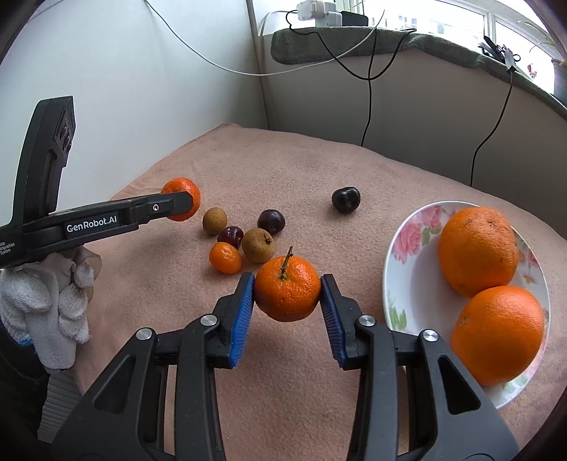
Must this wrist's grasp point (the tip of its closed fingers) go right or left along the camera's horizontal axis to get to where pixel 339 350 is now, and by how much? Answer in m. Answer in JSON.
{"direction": "right", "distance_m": 0.019}

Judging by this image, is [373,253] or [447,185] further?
[447,185]

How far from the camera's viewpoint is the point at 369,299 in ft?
0.485

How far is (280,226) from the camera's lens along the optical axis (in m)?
0.198

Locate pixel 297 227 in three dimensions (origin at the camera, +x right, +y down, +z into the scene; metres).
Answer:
(0.012, 0.003, 0.206)

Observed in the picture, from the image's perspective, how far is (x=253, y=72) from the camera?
1.409ft

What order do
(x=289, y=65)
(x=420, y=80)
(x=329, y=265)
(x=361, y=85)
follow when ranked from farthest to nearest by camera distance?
(x=289, y=65)
(x=361, y=85)
(x=420, y=80)
(x=329, y=265)

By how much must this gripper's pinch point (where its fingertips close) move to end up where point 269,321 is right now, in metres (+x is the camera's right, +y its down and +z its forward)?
(-0.012, 0.033, 0.015)

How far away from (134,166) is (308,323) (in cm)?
35.3

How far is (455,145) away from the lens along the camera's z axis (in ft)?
0.956

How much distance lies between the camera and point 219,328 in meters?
0.076

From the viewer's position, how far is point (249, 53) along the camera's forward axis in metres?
0.387

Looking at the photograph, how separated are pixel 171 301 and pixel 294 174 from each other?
0.198 m

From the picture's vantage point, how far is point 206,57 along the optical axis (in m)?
0.312

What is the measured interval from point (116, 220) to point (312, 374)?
0.152 metres

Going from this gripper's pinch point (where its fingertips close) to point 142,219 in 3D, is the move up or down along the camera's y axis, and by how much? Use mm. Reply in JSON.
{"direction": "up", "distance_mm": 40}

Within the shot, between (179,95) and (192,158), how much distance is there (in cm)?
12.8

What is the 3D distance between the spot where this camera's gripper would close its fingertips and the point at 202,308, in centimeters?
7.8

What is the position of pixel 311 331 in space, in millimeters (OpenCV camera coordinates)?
(18, 74, 136)

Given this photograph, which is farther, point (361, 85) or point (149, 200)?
point (361, 85)

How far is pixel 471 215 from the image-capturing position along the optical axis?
0.114 meters

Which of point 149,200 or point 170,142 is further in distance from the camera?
point 170,142

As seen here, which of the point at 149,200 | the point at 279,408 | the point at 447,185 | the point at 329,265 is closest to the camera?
the point at 279,408

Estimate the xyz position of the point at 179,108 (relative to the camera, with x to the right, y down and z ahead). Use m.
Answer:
(-0.193, -0.210, 0.324)

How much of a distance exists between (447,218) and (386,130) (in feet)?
0.917

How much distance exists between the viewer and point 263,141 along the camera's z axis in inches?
13.37

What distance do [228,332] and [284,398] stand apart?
0.254ft
